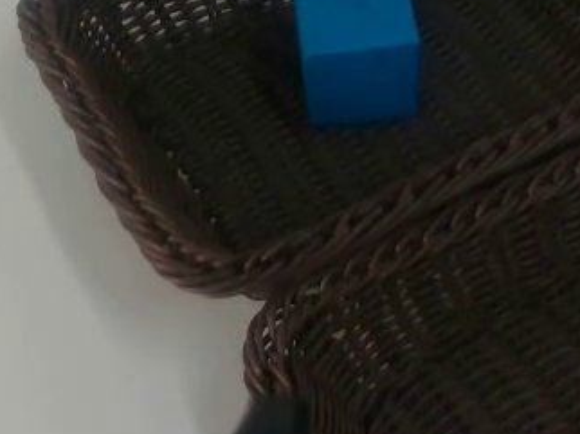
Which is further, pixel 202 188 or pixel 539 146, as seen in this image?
pixel 202 188

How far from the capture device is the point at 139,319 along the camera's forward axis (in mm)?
469

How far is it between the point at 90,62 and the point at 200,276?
5.24 inches

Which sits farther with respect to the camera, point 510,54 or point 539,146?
point 510,54

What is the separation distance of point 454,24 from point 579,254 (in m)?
0.141

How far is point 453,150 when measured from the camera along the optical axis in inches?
19.29

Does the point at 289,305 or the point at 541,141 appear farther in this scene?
the point at 541,141

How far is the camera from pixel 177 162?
19.39 inches

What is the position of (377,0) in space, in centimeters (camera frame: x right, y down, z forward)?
(3.7, -9.3, 46.8)

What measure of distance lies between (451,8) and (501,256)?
0.518 ft

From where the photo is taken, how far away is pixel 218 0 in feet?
1.721

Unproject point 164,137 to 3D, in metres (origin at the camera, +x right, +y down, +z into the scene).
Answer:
(-0.056, -0.036, 0.500)

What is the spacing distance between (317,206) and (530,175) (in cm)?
9.7

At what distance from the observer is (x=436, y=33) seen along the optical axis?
20.79 inches

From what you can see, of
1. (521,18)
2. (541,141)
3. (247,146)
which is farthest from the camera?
(521,18)

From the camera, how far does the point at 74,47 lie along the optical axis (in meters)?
0.470

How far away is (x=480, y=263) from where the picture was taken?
1.410 feet

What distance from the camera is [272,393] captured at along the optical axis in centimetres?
37.6

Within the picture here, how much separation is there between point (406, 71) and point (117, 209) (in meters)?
0.139

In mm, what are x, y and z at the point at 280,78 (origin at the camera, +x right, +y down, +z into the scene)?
(-5, -65, 517)

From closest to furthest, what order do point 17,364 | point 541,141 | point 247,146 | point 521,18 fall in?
point 541,141 → point 17,364 → point 247,146 → point 521,18

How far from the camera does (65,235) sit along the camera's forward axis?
494 millimetres

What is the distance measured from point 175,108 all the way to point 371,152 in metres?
0.093
